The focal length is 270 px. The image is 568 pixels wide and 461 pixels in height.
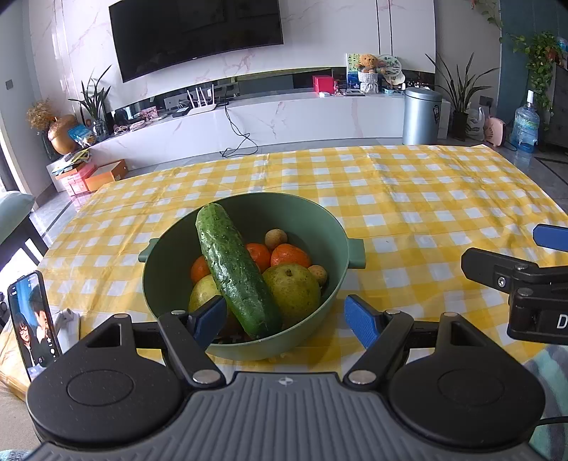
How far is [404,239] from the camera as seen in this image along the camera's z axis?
34.0 cm

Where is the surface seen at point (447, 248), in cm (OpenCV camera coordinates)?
(22.4, 1.7, 31.7)

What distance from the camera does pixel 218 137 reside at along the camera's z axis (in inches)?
65.76

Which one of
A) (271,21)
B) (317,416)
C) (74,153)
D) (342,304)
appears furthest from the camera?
(74,153)

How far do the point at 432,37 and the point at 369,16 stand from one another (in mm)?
542

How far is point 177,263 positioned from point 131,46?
1.975 m

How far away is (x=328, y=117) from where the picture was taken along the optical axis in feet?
5.306

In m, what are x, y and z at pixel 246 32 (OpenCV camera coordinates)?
(-0.253, -1.340, 1.345)

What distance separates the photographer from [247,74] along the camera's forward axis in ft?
5.352

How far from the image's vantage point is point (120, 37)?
1213 millimetres

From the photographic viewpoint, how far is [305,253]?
31.3 cm

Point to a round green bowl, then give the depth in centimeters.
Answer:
(333,227), 26.1 centimeters

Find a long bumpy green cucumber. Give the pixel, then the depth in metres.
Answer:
(235, 275), 0.204 metres

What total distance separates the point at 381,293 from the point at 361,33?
76.06 inches

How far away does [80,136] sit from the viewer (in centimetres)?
156.5

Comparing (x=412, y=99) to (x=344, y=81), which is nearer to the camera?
(x=412, y=99)

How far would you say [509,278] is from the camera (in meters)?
0.092

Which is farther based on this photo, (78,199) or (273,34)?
(78,199)

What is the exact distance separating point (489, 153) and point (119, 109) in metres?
2.394
